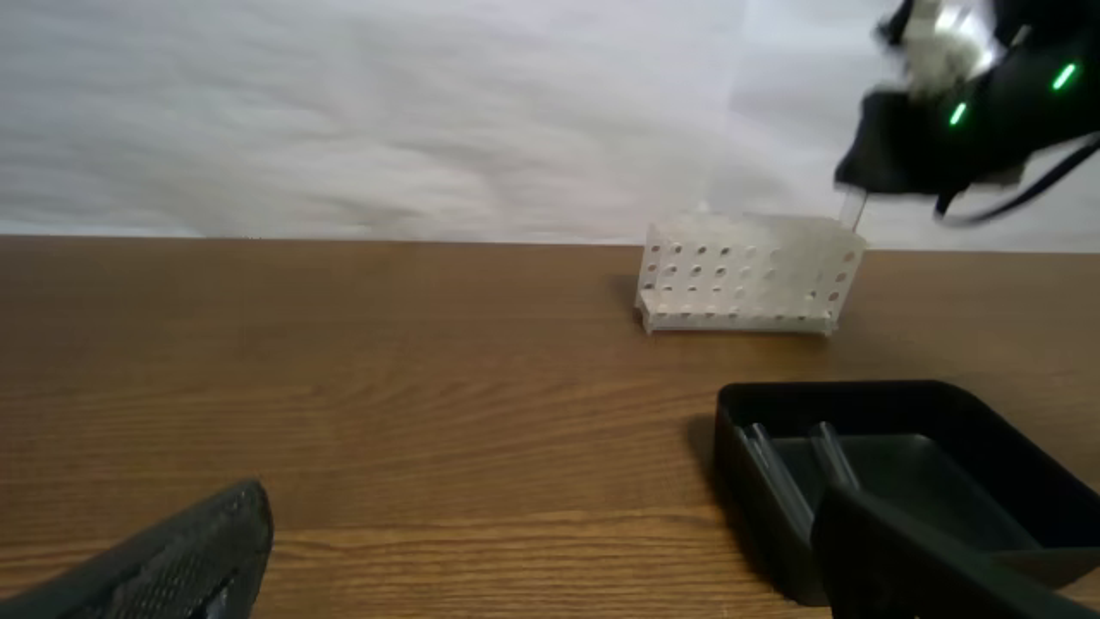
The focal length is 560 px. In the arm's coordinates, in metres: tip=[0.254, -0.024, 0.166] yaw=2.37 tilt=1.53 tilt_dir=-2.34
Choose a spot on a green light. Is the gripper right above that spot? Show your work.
Green light: pixel (1071, 67)
Spot straight below the gripper: below the picture
Gap right in the picture ≈ 0.244 m
Gap up in the picture ≈ 0.231 m
Picture right, in the arm's axes = (cos(yaw), sin(yaw)) = (cos(2.37), sin(2.37)) = (-0.717, 0.697)
Picture up, in the arm's axes = (-sin(yaw), cos(yaw)) = (-0.697, -0.717)
Move = gap right * picture right + gap up * picture up = 0.244 * (-0.717, 0.697) + 0.231 * (-0.697, -0.717) = (-0.336, 0.004) m
Goal = tip + move = (0.254, -0.024) + (-0.336, 0.004) = (-0.082, -0.020) m
Distance to move = sqrt((-0.336)^2 + 0.004^2) = 0.336 m
Lined up (within 0.02 m)? 0.336 >= 0.02, so no
